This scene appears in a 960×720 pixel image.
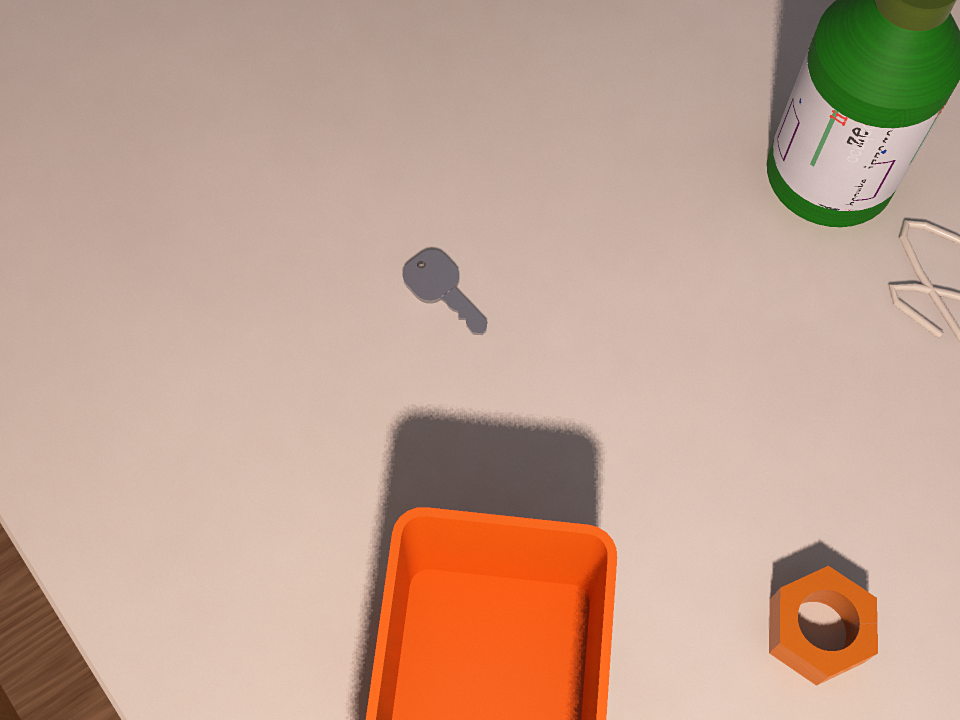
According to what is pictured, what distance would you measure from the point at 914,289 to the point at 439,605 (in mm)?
261

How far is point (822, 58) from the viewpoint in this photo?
529mm

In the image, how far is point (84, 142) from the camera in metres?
0.623

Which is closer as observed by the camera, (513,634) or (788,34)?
(513,634)

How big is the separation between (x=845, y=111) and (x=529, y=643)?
0.254m

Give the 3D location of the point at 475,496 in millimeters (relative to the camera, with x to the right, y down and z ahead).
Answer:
(-2, 58, 552)

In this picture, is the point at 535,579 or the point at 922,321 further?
the point at 922,321

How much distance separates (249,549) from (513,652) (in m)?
0.119

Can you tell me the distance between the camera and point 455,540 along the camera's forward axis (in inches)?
19.38

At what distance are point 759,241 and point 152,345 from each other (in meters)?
0.283

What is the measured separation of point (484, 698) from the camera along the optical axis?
0.515 meters

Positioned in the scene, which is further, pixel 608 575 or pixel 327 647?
pixel 327 647

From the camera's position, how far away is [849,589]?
0.516 meters

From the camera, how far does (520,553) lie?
0.499 m

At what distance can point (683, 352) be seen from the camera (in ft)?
1.904

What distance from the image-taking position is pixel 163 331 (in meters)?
0.582

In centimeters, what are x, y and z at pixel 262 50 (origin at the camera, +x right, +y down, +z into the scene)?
(-10.9, -15.5, 64.6)
